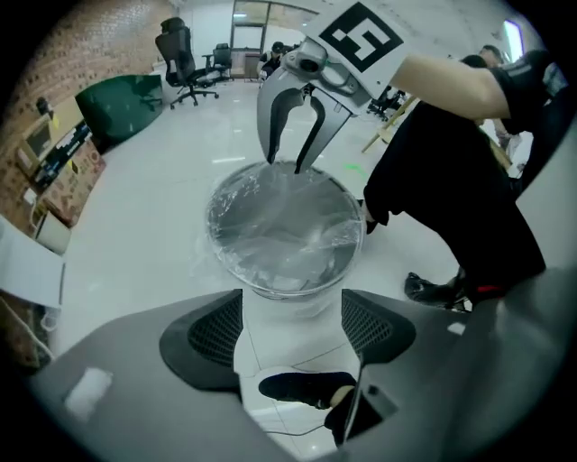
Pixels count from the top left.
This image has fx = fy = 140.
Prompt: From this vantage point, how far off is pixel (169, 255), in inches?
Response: Pixel (169, 255) sits 15 inches from the camera.

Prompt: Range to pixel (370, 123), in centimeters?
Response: Pixel (370, 123) is at a depth of 179 centimeters.

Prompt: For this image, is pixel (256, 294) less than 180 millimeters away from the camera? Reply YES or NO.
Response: NO

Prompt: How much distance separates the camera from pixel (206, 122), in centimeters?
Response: Pixel (206, 122) appears at a camera distance of 91 centimeters.

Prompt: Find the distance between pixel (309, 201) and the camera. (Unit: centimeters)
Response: The depth of pixel (309, 201) is 27 centimeters.

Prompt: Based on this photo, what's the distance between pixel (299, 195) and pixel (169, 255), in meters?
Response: Straight-line distance, pixel (299, 195) to pixel (169, 255): 0.50 meters.

